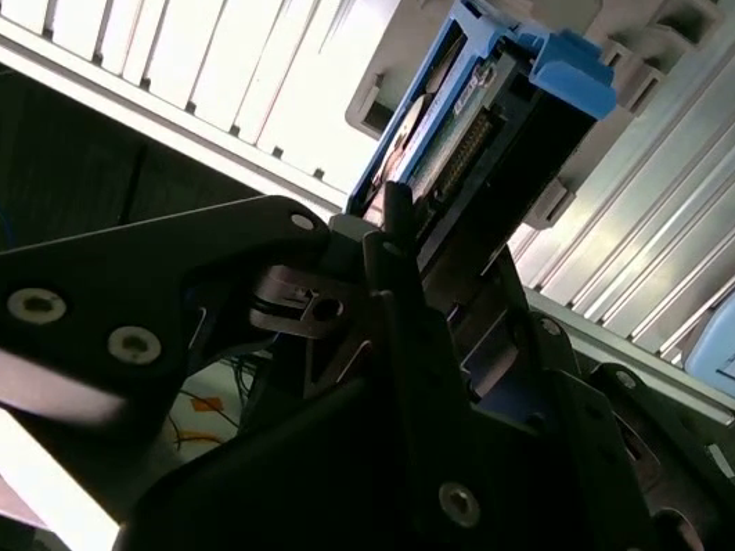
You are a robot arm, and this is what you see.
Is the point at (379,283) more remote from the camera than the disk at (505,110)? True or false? false
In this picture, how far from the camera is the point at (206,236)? 9.9cm
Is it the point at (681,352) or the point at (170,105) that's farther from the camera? the point at (681,352)
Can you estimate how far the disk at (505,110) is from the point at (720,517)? 9.4cm
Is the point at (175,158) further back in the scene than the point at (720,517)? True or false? true
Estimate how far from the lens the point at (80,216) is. 146.1cm
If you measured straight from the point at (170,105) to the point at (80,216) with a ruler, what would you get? 115.0cm
